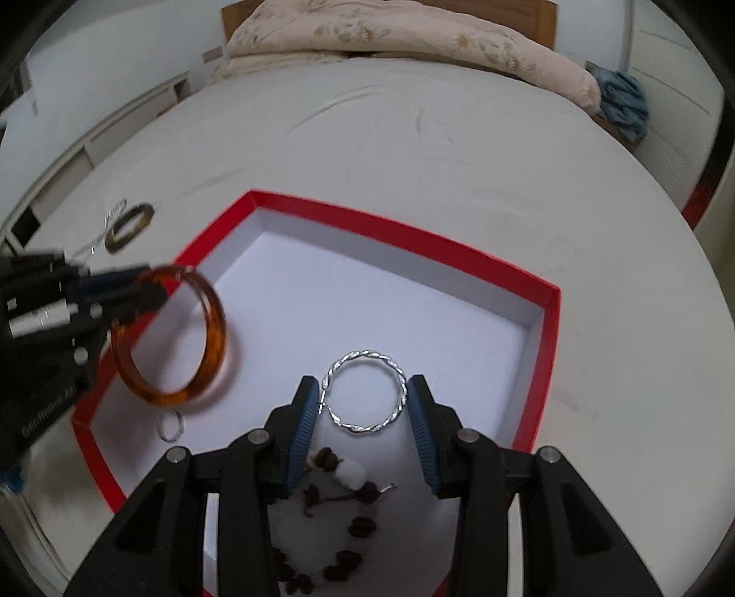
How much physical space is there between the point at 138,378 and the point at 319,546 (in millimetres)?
130

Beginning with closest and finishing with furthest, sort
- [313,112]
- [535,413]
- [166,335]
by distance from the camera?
[535,413] < [166,335] < [313,112]

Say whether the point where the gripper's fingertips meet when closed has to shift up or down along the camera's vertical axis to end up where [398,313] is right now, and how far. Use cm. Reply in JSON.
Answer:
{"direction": "up", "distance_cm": 3.4}

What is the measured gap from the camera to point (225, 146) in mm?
319

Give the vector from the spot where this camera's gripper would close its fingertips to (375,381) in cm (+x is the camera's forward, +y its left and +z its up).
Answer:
(0.3, -0.4, 0.2)

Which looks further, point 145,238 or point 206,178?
point 206,178

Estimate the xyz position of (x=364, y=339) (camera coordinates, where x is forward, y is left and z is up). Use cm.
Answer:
(14.5, 0.0, -1.6)

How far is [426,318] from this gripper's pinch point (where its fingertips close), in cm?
4.9

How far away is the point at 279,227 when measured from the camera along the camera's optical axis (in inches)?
7.36

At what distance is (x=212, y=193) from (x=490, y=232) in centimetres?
26.7

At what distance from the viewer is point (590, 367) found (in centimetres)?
13.0

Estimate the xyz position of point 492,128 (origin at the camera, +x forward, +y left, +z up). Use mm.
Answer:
(317, -187, 263)

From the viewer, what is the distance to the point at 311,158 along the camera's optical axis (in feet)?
0.87

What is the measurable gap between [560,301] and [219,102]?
871 mm

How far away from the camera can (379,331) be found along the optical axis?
14.7 centimetres

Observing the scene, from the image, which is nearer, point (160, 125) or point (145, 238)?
point (145, 238)

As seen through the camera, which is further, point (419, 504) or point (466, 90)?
point (466, 90)

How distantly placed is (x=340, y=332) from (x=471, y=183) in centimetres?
18.8

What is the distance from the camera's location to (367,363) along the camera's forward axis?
0.14 metres

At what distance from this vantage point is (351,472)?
10.3 cm

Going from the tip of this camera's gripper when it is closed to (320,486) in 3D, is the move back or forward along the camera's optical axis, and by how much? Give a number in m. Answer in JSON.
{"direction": "back", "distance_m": 0.024}

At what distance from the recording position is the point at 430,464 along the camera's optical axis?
0.243 ft

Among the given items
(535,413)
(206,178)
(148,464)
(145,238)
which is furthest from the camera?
(206,178)

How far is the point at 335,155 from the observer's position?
26.5cm

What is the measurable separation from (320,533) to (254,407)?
7.0 cm

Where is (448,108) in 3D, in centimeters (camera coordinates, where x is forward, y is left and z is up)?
(36.1, -13.8, 33.0)

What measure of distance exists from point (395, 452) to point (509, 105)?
0.63m
